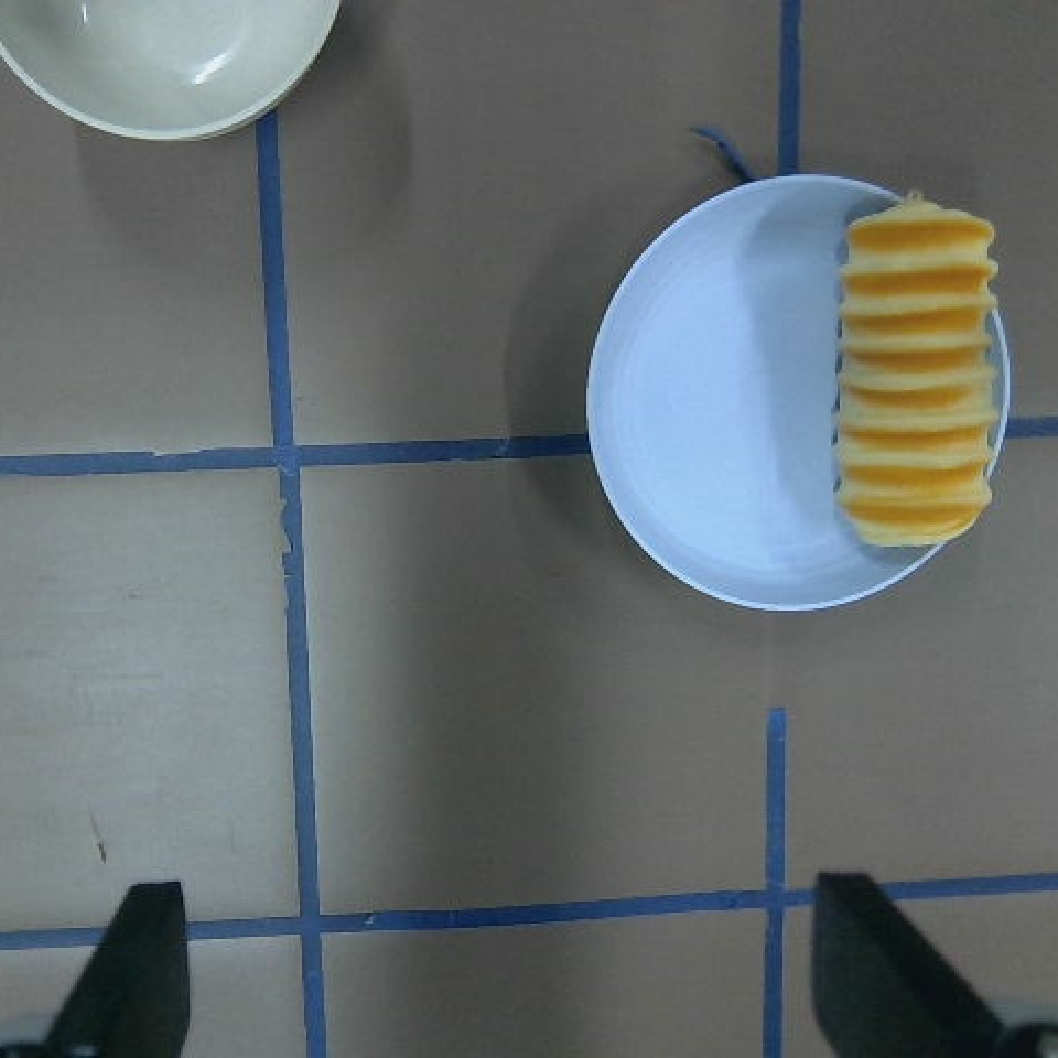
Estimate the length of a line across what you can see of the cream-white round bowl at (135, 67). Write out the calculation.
True size ≈ 11.4 cm
Edge pixels: (14, 70), (305, 70)
Size in the image = 305 - 14 = 291 px
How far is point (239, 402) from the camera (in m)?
0.49
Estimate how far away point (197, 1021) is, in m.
0.53
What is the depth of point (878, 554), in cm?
49.8
